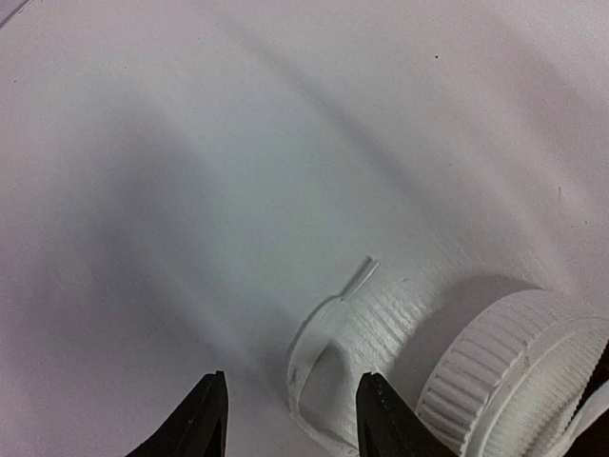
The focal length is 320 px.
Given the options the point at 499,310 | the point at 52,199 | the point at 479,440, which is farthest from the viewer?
the point at 52,199

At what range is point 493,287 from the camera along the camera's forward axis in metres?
0.114

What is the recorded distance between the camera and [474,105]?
12.7 cm

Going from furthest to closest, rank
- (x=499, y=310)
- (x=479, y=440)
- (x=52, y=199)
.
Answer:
(x=52, y=199), (x=499, y=310), (x=479, y=440)

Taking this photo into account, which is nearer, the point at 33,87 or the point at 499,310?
the point at 499,310

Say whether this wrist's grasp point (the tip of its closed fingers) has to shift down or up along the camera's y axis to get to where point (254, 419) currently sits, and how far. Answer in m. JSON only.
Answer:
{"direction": "down", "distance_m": 0.020}

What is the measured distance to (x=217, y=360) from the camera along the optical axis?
0.352ft

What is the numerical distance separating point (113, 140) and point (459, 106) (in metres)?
0.152

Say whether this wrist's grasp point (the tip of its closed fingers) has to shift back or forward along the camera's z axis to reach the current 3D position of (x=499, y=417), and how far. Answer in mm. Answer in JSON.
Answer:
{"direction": "back", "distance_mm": 26}

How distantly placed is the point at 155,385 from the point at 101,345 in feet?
0.090

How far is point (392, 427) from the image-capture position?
0.063 m

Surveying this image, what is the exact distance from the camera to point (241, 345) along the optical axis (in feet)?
0.356

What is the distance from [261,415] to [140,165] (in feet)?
0.352

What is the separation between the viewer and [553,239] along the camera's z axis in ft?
0.386

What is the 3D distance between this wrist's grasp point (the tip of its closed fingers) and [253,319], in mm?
29

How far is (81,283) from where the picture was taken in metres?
0.110

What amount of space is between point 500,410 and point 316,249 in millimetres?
81

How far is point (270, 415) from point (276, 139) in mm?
104

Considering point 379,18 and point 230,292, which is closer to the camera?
point 230,292

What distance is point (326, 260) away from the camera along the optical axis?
114 mm

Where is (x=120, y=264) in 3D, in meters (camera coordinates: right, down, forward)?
(-0.068, 0.016, 0.112)

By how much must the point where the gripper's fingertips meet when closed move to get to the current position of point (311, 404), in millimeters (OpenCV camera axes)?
(5, 14, 11)

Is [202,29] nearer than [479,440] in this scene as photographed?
No

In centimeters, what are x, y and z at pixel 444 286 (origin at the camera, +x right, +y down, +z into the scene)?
(5.7, 2.4, 11.3)

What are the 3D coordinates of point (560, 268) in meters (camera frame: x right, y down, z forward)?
(0.124, 0.022, 0.115)

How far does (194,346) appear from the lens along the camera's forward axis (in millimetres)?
108

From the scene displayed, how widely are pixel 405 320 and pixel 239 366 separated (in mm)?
63
